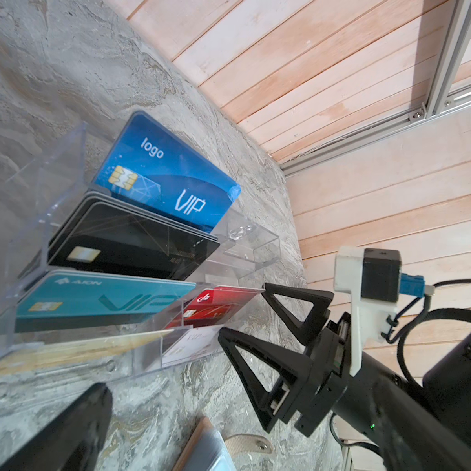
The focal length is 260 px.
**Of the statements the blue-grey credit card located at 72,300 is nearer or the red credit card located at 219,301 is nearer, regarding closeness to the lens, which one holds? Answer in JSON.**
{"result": "the blue-grey credit card is nearer"}

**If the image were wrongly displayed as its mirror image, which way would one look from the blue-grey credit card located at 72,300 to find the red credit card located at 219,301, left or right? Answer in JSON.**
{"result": "left"}

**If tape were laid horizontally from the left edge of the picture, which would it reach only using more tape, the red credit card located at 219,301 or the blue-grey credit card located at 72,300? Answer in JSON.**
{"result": "the red credit card"}

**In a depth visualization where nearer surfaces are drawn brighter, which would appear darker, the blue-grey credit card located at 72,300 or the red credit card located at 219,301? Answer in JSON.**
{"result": "the red credit card"}

